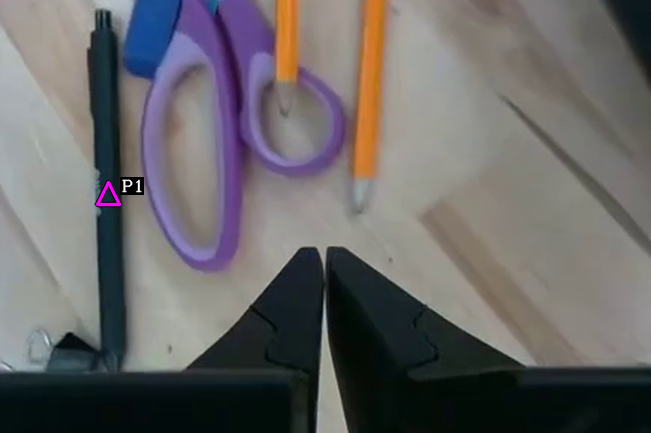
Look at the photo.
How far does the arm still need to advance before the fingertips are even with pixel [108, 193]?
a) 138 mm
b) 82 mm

b

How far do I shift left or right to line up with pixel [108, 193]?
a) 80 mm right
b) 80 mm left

b

